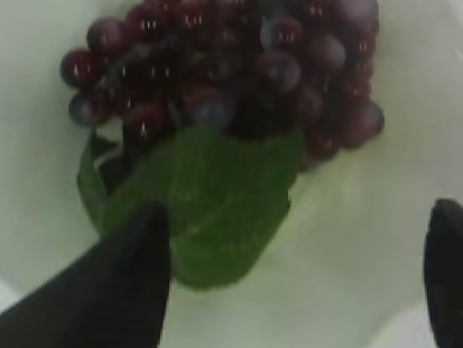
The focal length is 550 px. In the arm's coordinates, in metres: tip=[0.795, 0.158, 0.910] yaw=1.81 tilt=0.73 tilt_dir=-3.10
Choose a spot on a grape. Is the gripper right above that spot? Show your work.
Grape: pixel (82, 66)
Going straight down, the gripper lands at: (254, 259)
Error right in the image ~ -0.076 m
Error up in the image ~ 0.082 m
Image right, in the arm's axes = (cos(yaw), sin(yaw)) = (cos(1.81), sin(1.81)) = (-0.237, 0.972)
Image up, in the arm's axes = (-sin(yaw), cos(yaw)) = (-0.972, -0.237)
Move = error right * image right + error up * image up = -0.076 * (-0.237, 0.972) + 0.082 * (-0.972, -0.237) = (-0.062, -0.093) m
New position = tip + move = (0.795, 0.158) + (-0.062, -0.093) = (0.733, 0.065) m
Length of the move = sqrt((-0.062)**2 + (-0.093)**2) = 0.112 m
Lined up (within 0.02 m)? 0.112 >= 0.02, so no
